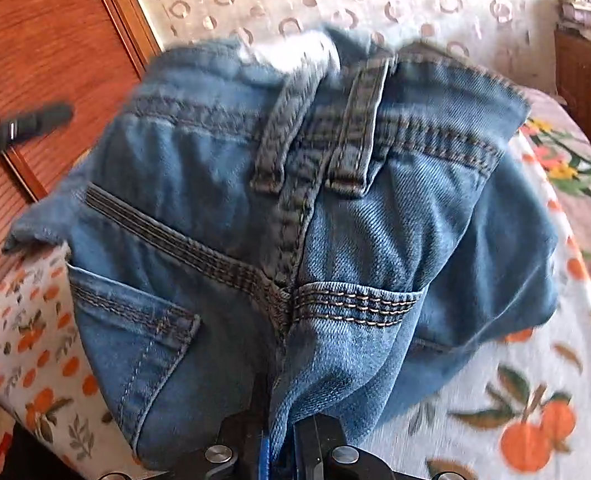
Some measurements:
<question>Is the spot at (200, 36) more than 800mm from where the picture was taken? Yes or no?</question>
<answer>Yes</answer>
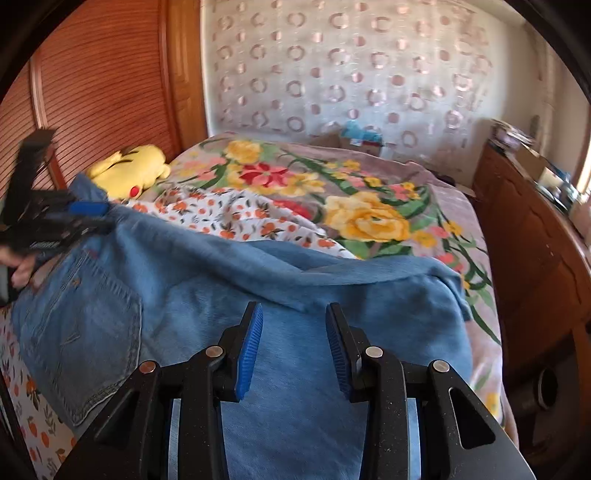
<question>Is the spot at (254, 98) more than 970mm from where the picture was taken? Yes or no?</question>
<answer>Yes</answer>
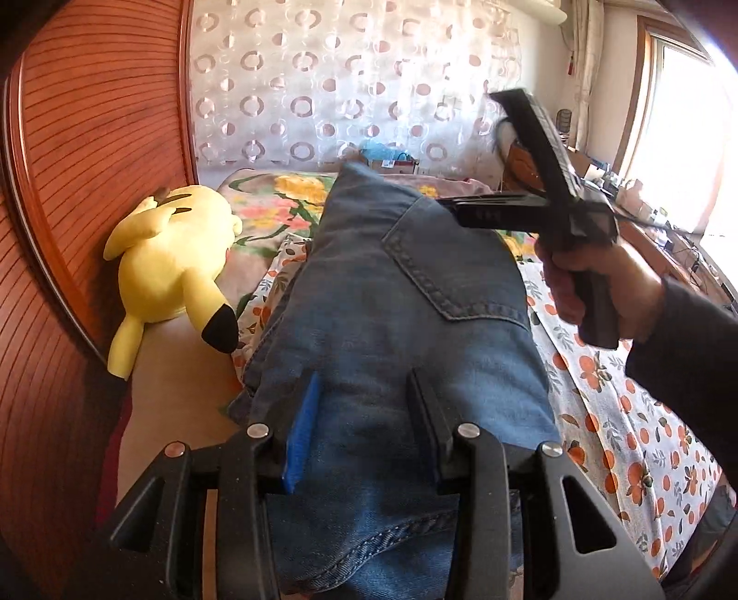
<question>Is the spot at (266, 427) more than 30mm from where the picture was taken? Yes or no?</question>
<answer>Yes</answer>
